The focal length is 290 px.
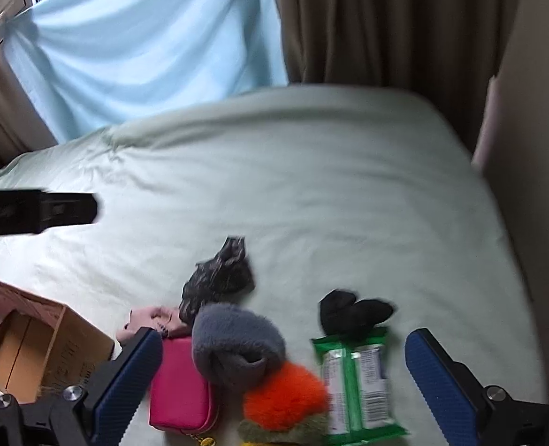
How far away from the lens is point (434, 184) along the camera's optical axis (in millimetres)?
388

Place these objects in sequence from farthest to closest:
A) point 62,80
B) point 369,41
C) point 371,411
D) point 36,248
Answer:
point 62,80 > point 369,41 > point 36,248 > point 371,411

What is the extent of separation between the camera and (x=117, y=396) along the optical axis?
0.230ft

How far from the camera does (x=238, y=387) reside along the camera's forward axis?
8.37 inches

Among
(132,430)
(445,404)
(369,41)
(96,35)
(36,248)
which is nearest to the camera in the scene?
(445,404)

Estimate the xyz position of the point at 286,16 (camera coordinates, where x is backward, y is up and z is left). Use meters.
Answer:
(-0.529, 0.466, -0.024)

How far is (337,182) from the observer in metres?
0.422

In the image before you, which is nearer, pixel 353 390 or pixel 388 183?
pixel 353 390

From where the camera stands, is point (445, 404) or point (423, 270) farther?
point (423, 270)

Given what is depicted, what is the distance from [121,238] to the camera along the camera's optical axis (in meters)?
0.423

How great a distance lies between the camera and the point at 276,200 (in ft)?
1.369

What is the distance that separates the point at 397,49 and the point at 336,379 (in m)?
0.694

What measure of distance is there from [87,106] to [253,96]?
2.655 ft

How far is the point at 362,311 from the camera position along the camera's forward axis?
247mm

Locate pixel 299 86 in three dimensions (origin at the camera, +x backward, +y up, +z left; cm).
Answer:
(-60.3, 31.1, -5.5)

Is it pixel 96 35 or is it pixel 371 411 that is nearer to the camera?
pixel 371 411

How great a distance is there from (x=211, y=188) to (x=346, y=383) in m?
0.354

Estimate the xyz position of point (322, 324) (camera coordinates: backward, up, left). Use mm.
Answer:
(-273, -100, -47)

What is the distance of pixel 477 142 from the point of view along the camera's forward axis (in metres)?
0.616

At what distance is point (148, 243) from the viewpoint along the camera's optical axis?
15.95 inches

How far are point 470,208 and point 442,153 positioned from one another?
12.6 cm

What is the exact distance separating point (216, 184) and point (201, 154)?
0.355ft

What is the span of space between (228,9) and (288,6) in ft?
0.925
